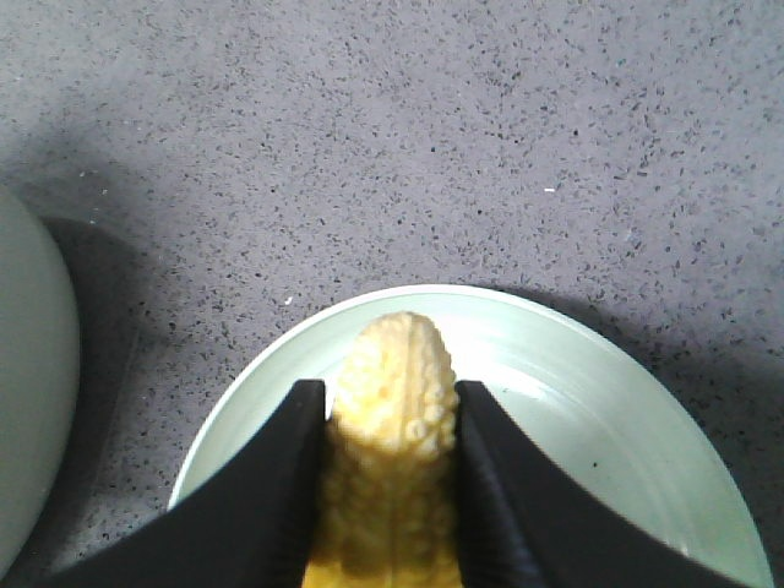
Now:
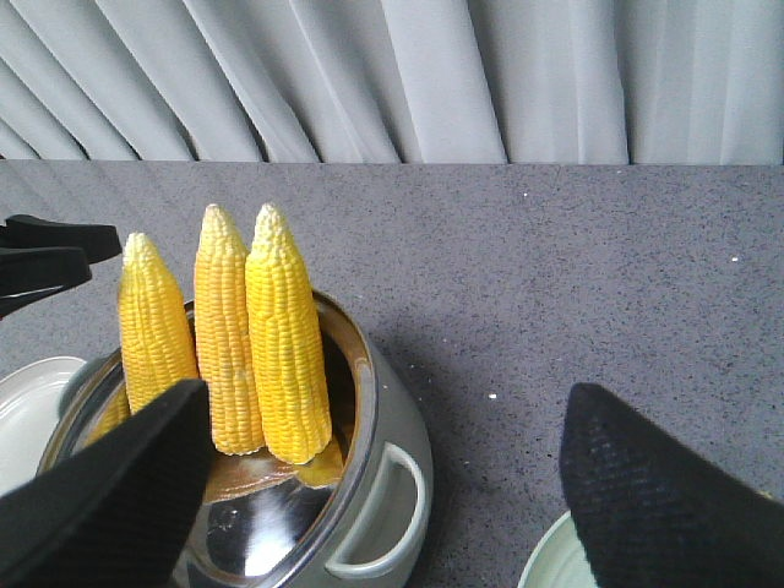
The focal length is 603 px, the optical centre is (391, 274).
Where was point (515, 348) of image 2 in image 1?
[218, 116]
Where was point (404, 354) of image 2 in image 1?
[72, 157]
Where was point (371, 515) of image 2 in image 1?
out of view
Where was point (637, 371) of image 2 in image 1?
[382, 118]
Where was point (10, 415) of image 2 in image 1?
out of view
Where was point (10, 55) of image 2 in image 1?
out of view
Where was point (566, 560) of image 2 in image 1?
hidden
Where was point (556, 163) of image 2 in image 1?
out of view
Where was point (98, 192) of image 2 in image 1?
out of view
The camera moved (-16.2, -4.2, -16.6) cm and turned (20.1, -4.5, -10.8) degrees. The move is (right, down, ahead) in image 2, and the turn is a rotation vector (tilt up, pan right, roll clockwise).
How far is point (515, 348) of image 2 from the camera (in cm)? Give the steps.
In image 1: (218, 116)
Lens distortion: small
Without the rotation = (218, 116) rotated by (-20.1, 4.5, 10.8) degrees = (285, 307)
Disparity in x = 285 - 515 = -230 px
Pixels from centre = 285 - 391 = -106 px
Depth = (focal length · move right - pixels from centre · move ahead) / disparity = (603 · (-16.2) - (-106) · (-16.6)) / (-230) = (-9768.6 - 1759.6) / (-230) = -11528.2 / (-230) = 50.1 cm
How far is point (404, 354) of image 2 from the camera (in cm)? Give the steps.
In image 1: (72, 157)
Lens distortion: small
Without the rotation = (72, 157) rotated by (-20.1, 4.5, 10.8) degrees = (143, 320)
Disparity in x = 143 - 404 = -261 px
Pixels from centre = 143 - 391 = -248 px
Depth = (focal length · move right - pixels from centre · move ahead) / disparity = (603 · (-16.2) - (-248) · (-16.6)) / (-261) = (-9768.6 - 4116.8) / (-261) = -13885.4 / (-261) = 53.2 cm
